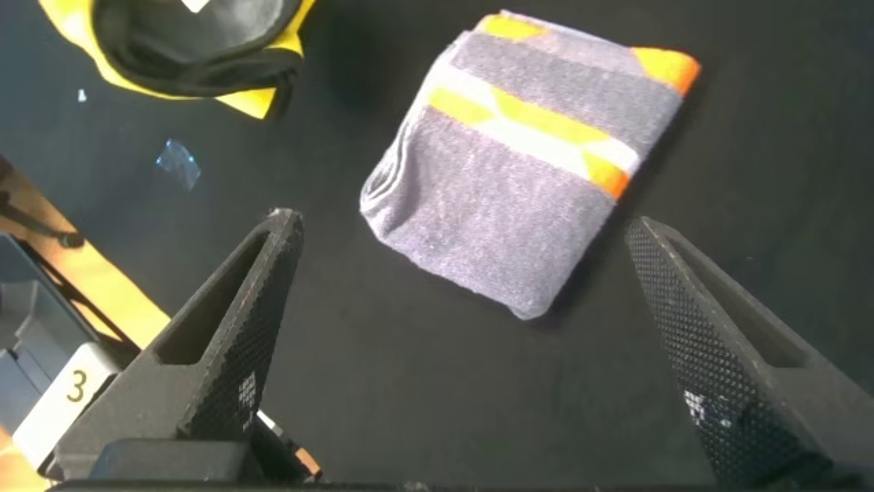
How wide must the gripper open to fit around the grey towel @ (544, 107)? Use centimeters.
16.4
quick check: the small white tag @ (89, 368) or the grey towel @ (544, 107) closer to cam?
grey towel
